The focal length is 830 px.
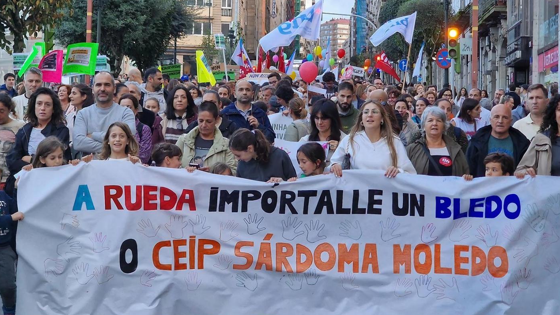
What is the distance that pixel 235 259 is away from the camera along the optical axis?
246 inches

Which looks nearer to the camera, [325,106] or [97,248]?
[97,248]

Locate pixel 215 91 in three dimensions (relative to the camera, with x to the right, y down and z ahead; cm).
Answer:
(-71, -73, 926)

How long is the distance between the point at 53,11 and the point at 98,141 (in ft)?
53.3

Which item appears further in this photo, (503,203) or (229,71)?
(229,71)

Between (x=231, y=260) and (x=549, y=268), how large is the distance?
2.33 metres

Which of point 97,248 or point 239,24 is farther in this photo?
point 239,24

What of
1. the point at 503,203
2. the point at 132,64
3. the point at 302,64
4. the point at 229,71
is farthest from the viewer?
the point at 132,64

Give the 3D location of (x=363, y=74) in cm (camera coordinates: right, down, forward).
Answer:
(247, -244, 2461)

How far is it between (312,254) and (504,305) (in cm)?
143

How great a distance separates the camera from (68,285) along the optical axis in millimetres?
6251

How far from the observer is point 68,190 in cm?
638

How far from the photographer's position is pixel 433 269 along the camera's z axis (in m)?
6.11

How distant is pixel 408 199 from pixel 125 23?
34.9 m

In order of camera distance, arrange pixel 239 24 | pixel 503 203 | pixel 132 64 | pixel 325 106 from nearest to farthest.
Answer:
pixel 503 203 → pixel 325 106 → pixel 132 64 → pixel 239 24

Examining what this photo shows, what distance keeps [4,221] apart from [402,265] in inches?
114

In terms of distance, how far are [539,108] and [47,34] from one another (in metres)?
18.9

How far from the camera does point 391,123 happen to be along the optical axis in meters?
6.98

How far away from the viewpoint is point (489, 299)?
19.6 feet

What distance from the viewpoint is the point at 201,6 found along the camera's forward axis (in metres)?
76.3

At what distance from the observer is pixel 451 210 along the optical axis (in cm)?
613

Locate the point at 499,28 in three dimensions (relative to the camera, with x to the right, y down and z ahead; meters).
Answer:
(9.32, -5.47, 35.31)

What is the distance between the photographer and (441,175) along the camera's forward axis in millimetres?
6679
